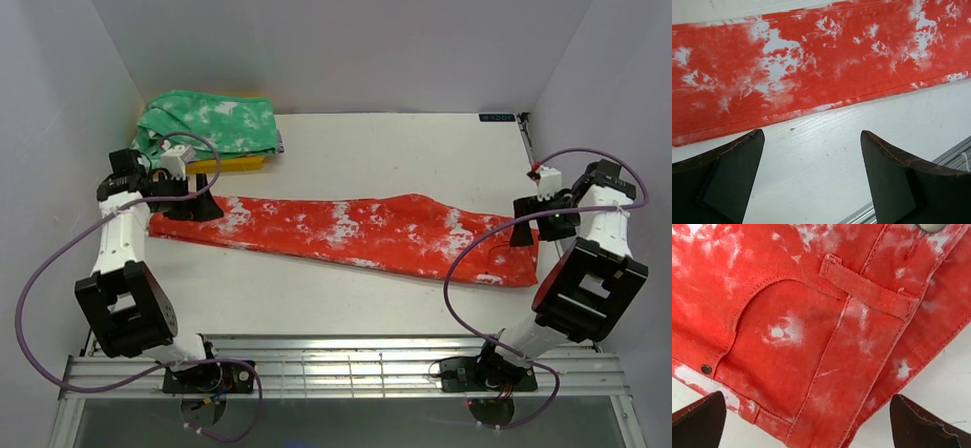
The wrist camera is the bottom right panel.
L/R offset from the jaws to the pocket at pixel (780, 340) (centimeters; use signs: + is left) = 2.2
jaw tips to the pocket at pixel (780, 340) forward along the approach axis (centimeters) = 7.3
